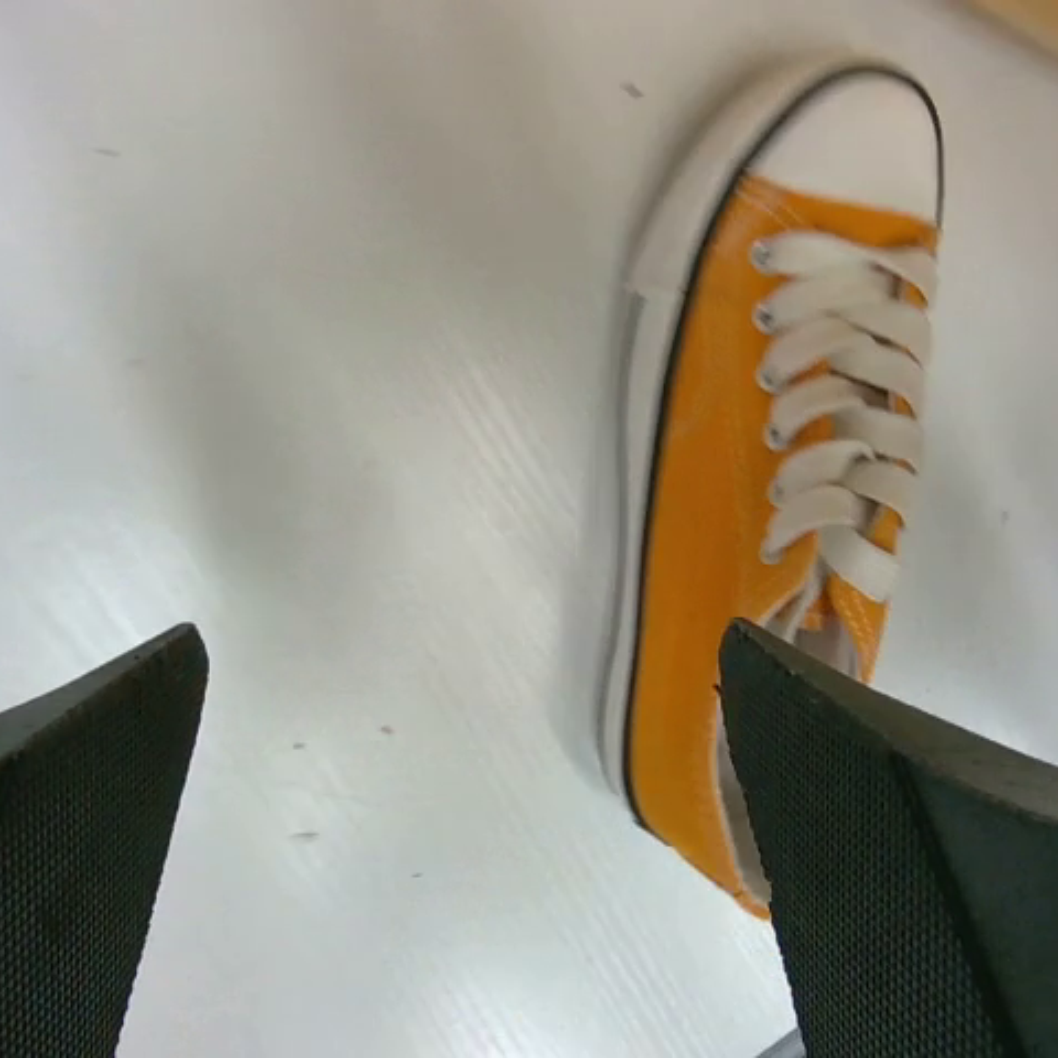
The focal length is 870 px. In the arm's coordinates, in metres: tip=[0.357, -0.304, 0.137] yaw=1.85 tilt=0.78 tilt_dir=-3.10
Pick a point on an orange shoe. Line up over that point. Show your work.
Orange shoe: pixel (783, 285)
Spot straight below the gripper: (369, 543)
Error right in the image ≈ 0.112 m
Error up in the image ≈ 0.074 m
Image right, in the arm's axes = (cos(yaw), sin(yaw)) = (cos(1.85), sin(1.85)) = (-0.276, 0.961)
Image up, in the arm's axes = (-sin(yaw), cos(yaw)) = (-0.961, -0.276)
Move = error right · image right + error up · image up = 0.112 · (-0.276, 0.961) + 0.074 · (-0.961, -0.276) = (-0.102, 0.087) m
Goal = tip + move = (0.357, -0.304) + (-0.102, 0.087) = (0.255, -0.217) m
Distance to move = √((-0.102)² + 0.087²) = 0.134 m
Already lined up (within 0.02 m)? 0.134 ≥ 0.02, so no
